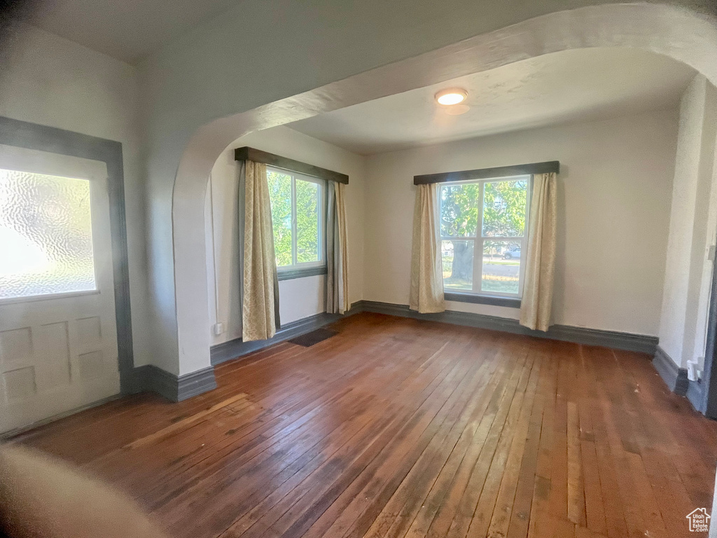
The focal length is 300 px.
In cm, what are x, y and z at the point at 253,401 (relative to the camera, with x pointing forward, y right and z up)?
(242, -84, -106)

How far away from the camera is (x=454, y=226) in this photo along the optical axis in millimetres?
4605

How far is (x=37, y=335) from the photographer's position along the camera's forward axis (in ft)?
6.81

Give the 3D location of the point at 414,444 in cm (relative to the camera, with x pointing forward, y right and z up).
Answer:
(193, 36, -112)

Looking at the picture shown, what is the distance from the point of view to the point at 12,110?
190 cm

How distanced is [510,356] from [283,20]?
3.56 m

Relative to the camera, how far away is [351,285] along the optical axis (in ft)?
16.7

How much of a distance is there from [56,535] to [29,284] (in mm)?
1567

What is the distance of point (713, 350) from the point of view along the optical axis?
2.15m

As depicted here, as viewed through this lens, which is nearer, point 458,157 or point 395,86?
point 395,86

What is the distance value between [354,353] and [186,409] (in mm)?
1710

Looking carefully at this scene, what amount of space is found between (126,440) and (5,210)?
1.65 meters

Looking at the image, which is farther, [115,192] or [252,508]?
[115,192]

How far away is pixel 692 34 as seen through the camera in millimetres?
956

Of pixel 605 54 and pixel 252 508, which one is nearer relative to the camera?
pixel 252 508

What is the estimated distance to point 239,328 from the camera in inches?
130

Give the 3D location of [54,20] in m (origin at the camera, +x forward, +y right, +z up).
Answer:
(1.88, -1.89, 1.54)

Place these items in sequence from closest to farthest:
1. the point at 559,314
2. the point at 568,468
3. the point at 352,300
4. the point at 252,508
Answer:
the point at 252,508
the point at 568,468
the point at 559,314
the point at 352,300

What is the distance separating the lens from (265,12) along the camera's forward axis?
5.38 feet

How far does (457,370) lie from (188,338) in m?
2.47

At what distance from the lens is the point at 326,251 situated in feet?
14.7

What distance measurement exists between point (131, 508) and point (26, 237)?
1.84 metres

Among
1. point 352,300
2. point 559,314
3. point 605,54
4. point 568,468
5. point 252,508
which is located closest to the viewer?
point 252,508
